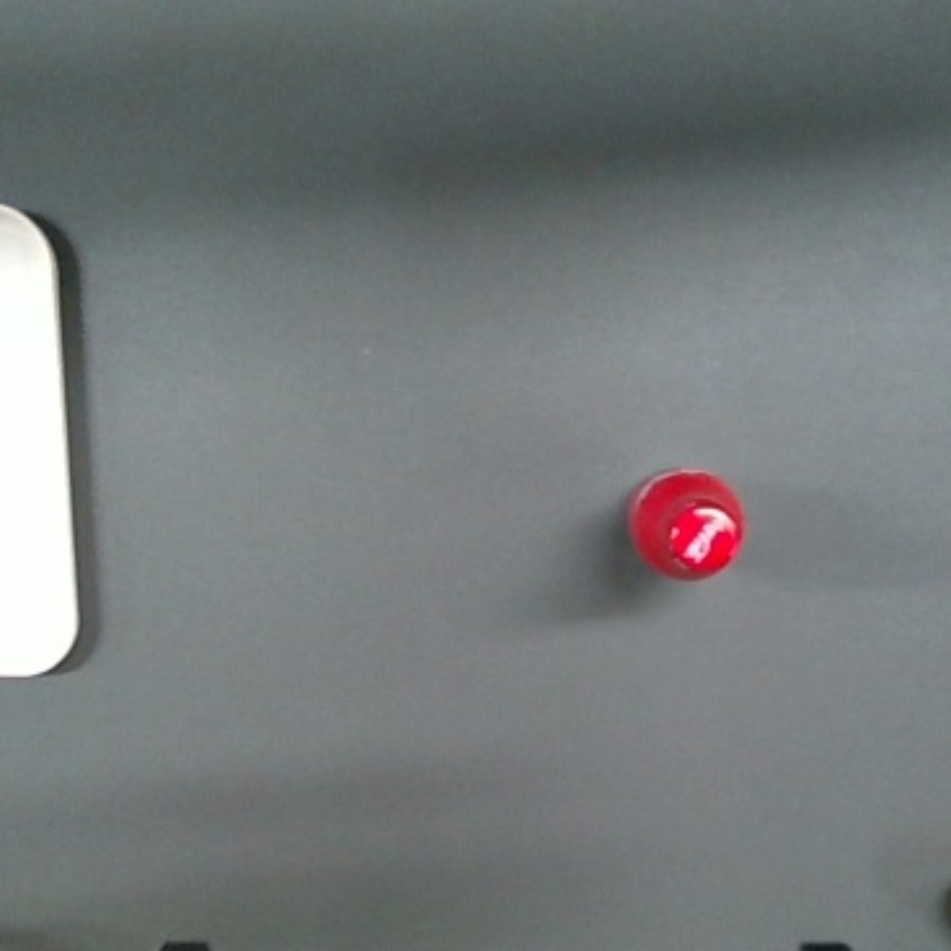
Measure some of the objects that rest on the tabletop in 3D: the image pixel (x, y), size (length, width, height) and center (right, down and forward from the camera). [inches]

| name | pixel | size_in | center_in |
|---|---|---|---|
| red bottle | [680, 523] | [1.7, 1.7, 7.2] | [3.8, 0.8, 18.9] |

